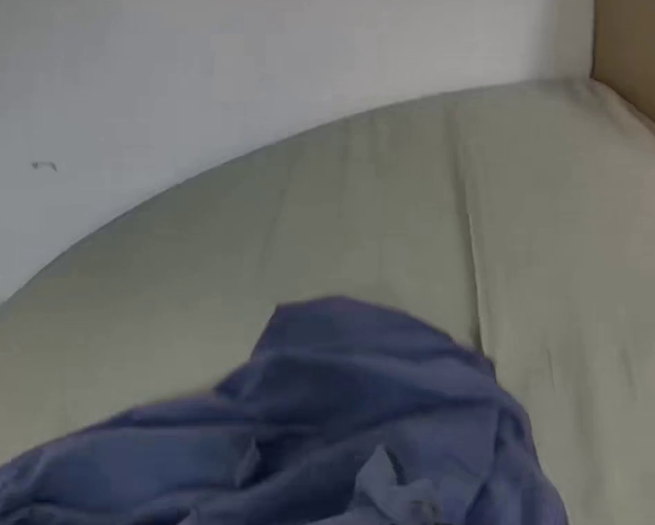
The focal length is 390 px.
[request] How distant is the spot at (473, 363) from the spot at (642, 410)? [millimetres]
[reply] 114 mm or so.
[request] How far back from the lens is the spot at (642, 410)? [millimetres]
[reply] Approximately 169 mm.
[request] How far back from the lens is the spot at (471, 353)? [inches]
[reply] Somewhere near 9.2 in.
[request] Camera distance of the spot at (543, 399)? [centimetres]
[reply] Around 20.0 cm.
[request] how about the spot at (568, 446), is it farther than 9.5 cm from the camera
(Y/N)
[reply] Y
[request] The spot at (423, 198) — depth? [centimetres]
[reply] About 37.7 cm from the camera.
